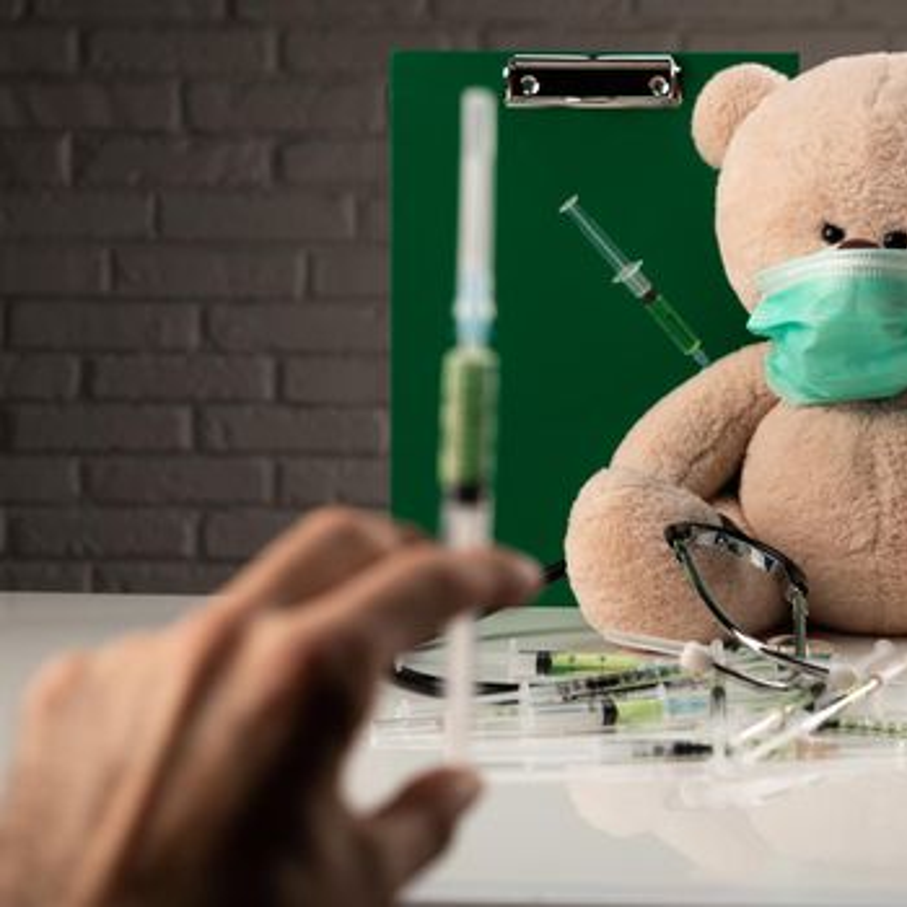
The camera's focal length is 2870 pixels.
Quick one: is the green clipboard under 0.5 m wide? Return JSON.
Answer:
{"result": true}
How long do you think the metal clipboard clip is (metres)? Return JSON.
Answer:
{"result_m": 0.10}
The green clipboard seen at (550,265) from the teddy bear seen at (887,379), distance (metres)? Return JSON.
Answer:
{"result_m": 0.27}
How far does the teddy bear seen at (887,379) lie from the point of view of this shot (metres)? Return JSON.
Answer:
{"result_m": 1.55}
